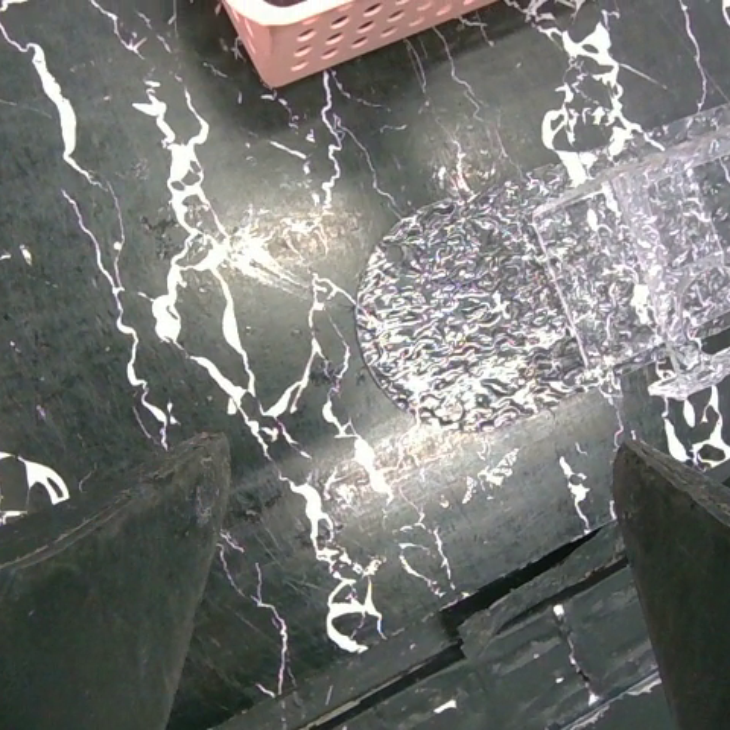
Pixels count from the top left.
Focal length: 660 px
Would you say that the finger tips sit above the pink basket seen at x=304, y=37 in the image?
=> No.
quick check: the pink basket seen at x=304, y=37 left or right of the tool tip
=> Hmm, left.
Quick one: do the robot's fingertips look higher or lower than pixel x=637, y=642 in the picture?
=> In the picture, the robot's fingertips appear higher than pixel x=637, y=642.
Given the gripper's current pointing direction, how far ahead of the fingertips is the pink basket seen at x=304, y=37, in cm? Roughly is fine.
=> Close to 19 centimetres.
